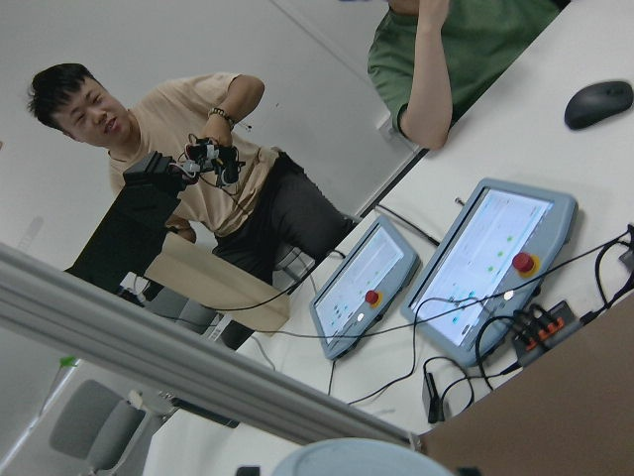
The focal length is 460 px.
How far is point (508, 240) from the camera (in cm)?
73.3
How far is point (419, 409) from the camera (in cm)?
75.1
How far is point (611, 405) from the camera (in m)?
0.43
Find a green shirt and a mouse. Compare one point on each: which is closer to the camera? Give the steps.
Green shirt: at (487, 34), depth ≈ 104.1 cm
Mouse: at (604, 99), depth ≈ 72.0 cm
Comparison: 72.0 < 104.1
Answer: mouse
